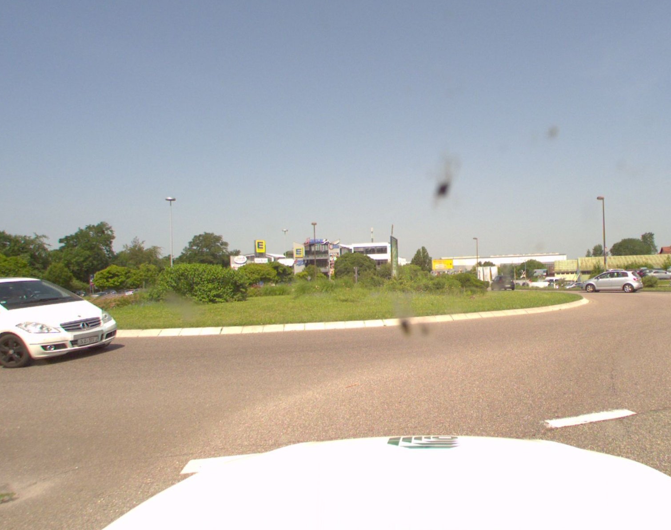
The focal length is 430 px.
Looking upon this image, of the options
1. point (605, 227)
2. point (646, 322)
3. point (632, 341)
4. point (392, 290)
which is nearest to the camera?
point (632, 341)

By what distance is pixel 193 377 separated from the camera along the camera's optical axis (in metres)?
6.90

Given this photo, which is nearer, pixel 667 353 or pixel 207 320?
pixel 667 353

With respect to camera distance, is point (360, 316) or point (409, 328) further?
point (360, 316)

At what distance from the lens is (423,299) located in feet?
55.2

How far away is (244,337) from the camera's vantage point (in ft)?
34.0

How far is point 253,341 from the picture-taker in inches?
385

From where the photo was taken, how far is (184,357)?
8.32m

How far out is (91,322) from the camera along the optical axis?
9920mm

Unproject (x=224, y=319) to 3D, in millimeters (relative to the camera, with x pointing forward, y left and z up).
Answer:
(12915, 2994, -1522)

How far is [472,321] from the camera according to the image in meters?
11.3

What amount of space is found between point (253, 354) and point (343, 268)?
171ft

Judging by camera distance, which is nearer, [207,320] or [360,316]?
[360,316]

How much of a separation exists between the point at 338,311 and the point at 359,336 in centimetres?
369

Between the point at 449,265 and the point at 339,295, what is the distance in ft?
108

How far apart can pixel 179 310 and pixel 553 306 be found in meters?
13.4

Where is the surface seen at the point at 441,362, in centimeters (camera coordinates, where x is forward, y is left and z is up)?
(669, -171, -154)

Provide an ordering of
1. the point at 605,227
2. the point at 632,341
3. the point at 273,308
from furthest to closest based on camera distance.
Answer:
the point at 605,227, the point at 273,308, the point at 632,341

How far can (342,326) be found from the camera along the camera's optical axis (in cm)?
1138

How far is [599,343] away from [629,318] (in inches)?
183

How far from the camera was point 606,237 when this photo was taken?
3412cm

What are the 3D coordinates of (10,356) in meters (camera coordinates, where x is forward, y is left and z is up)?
(8.70, 5.50, -1.58)

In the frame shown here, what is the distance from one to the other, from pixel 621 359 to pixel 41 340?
10.1 metres
